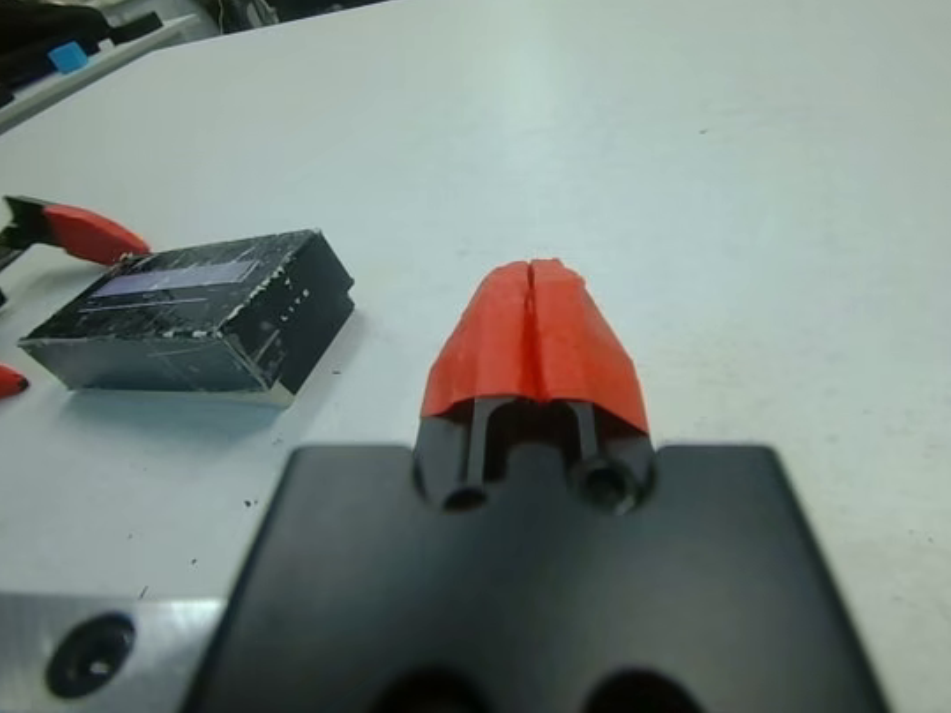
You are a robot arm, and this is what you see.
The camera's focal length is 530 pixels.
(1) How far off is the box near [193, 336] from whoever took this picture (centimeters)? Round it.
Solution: About 15cm.
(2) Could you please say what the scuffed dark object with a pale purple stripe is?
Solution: A box
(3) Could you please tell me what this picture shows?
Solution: A gripper with red-tipped fingers is held over a white surface, with a worn dark box lying to the left between another pair of red tips.
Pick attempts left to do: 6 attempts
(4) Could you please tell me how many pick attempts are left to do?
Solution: 6 attempts
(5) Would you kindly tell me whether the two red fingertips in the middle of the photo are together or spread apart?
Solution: Together
